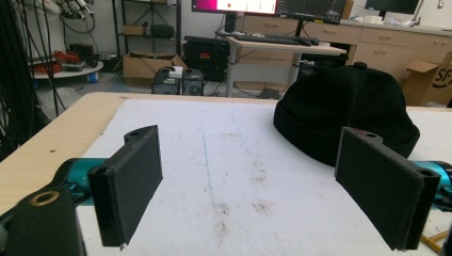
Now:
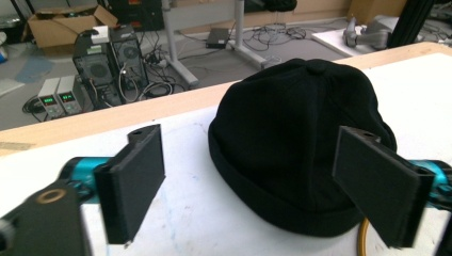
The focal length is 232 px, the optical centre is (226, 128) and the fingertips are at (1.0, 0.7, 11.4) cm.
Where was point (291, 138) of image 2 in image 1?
[338, 102]
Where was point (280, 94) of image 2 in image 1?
[334, 77]
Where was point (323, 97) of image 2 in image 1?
[363, 81]
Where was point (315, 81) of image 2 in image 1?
[358, 71]
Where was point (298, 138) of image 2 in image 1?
[343, 101]
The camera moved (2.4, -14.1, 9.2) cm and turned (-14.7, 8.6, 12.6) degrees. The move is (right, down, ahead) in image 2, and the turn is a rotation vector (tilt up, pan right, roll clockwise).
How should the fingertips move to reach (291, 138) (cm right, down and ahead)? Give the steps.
In image 1: (338, 102)
Lens distortion: small
Without the rotation = (338, 102) rotated by (14.7, -8.6, -12.6) degrees = (290, 21)
Disparity in y = 21 - 138 = -117 px
Pixels from centre = 21 - 128 = -107 px
Depth = (focal length · move down - pixels from centre · move ahead) / disparity = (232 · (-14.1) - (-107) · 9.2) / (-117) = (-3271.2 - (-984.4)) / (-117) = -2286.8 / (-117) = 19.5 cm
Right of the camera = (x - centre x) · depth / focal length = (291 - 226) · 19.5 / 232 = 5.5 cm
Down from the camera = (y - centre y) · depth / focal length = (138 - 128) · 19.5 / 232 = 0.8 cm
From the fingertips = (right, down, depth) - fingertips = (5.5, 0.8, 19.5) - (1.0, 0.7, 11.4) = (4.5, 0.1, 8.1) cm
Is that point where the fingertips would close? no
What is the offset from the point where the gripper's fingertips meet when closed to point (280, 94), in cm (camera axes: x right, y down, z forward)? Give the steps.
In image 1: (334, 77)
Lens distortion: small
Without the rotation = (334, 77) rotated by (14.7, -8.6, -12.6) degrees = (282, -6)
Disparity in y = -6 - 94 = -100 px
Pixels from centre = -6 - 128 = -134 px
Depth = (focal length · move down - pixels from centre · move ahead) / disparity = (232 · (-14.1) - (-134) · 9.2) / (-100) = (-3271.2 - (-1232.8)) / (-100) = -2038.4 / (-100) = 20.4 cm
Right of the camera = (x - centre x) · depth / focal length = (280 - 226) · 20.4 / 232 = 4.7 cm
Down from the camera = (y - centre y) · depth / focal length = (94 - 128) · 20.4 / 232 = -3.0 cm
From the fingertips = (right, down, depth) - fingertips = (4.7, -3.0, 20.4) - (1.0, 0.7, 11.4) = (3.7, -3.7, 9.0) cm
Is that point where the fingertips would close? no
